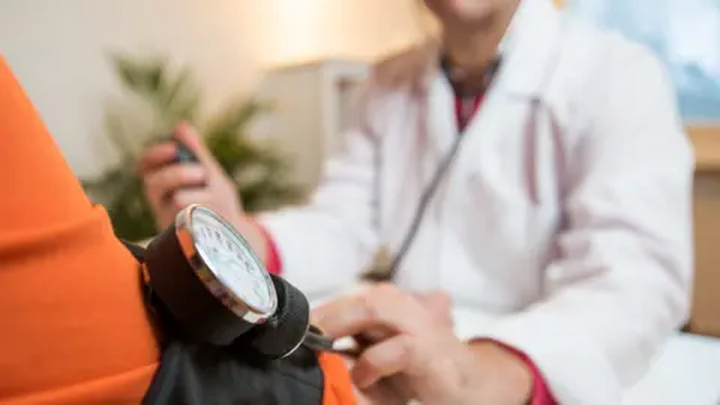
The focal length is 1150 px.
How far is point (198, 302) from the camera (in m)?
0.458
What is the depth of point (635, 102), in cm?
68.5
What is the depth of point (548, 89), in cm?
70.8
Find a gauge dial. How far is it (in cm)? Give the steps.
Location: (231, 260)
Edges: (192, 210), (270, 311)
Apparent size = √((270 − 192)² + (311 − 210)²) = 128 px
Real size ≈ 5.3 cm
Distance from the camera = focal length × real size ÷ apparent size = 1150 × 5.3 ÷ 128 = 47.6 cm
